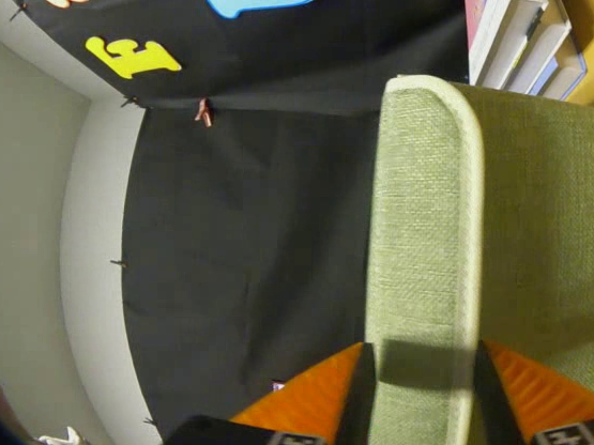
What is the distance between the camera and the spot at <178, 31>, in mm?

The depth is 838 mm.

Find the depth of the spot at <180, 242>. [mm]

Roughly 1308 mm from the viewpoint.

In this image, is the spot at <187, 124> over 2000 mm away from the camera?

No.

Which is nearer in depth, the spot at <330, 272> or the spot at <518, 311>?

The spot at <518, 311> is the nearer one.

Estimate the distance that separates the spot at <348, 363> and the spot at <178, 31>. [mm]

Looks like 1056 mm.

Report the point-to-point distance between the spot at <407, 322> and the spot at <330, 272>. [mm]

956 mm

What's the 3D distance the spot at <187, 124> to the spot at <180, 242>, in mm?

Roughly 542 mm.

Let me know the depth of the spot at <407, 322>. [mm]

Its depth is about 133 mm.

